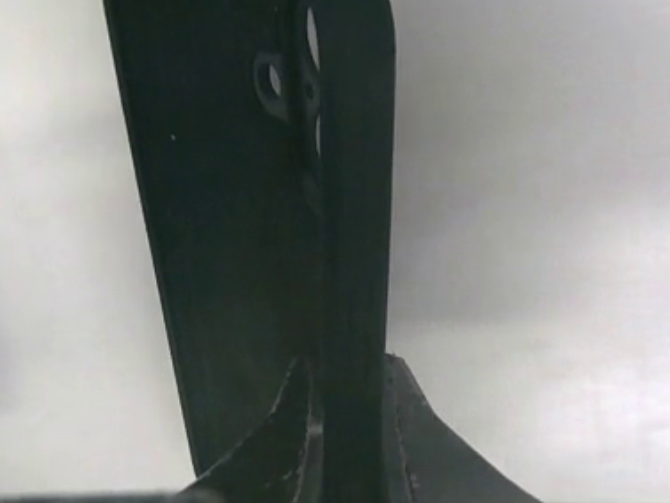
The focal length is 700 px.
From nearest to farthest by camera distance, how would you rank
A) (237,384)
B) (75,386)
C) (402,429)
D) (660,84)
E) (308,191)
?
(402,429) < (660,84) < (308,191) < (237,384) < (75,386)

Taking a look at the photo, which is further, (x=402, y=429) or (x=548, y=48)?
(x=548, y=48)

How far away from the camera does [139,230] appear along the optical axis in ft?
0.55

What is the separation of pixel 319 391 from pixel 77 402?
111 millimetres

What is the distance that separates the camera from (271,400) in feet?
0.57

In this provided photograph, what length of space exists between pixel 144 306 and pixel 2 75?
0.06 m

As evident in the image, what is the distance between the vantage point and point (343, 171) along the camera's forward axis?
116 mm

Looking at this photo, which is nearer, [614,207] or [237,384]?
[614,207]

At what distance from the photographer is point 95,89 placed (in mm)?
154

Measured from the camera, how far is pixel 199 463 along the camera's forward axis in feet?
0.64

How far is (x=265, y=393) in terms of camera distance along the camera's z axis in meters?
0.17

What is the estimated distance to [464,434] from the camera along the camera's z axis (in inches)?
6.83

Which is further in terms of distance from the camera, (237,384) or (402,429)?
(237,384)

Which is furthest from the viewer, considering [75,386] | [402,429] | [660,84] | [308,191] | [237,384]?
[75,386]

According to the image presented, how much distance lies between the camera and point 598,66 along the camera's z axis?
0.416 ft

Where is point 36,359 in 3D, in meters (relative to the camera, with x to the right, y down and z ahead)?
(-0.084, 0.031, 0.198)

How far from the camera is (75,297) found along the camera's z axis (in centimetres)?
18.3

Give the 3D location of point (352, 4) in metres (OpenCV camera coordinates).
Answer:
(0.003, -0.043, 0.122)

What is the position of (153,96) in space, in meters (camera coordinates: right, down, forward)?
(-0.037, -0.031, 0.145)

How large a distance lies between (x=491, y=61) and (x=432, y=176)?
0.085 feet

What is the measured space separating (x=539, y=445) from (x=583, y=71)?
0.301ft
